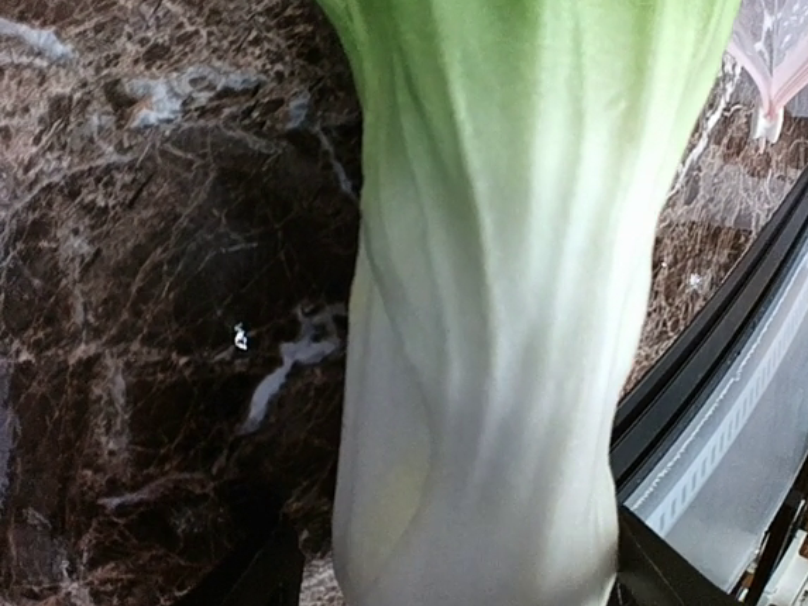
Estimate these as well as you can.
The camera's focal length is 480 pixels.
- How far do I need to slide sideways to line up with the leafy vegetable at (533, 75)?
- Right: 0.7 cm
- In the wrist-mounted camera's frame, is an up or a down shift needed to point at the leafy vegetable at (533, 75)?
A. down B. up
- B. up
